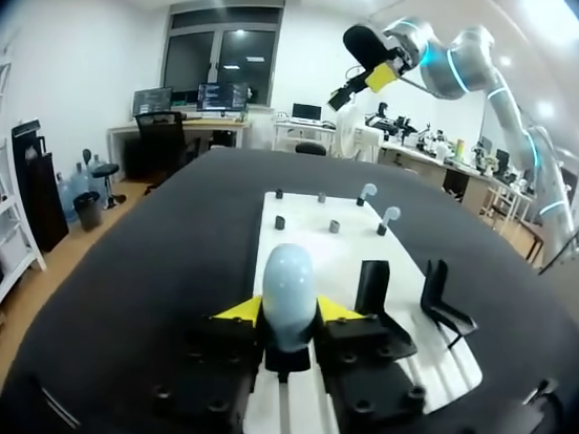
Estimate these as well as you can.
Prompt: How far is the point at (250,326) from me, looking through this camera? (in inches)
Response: 3 inches

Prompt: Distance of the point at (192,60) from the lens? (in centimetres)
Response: 215 centimetres

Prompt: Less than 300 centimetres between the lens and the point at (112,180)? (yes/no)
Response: Yes

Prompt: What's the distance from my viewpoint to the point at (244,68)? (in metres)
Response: 2.26 metres

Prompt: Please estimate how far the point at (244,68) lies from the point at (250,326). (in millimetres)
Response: 2936 millimetres

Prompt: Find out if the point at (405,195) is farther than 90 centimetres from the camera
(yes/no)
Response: No

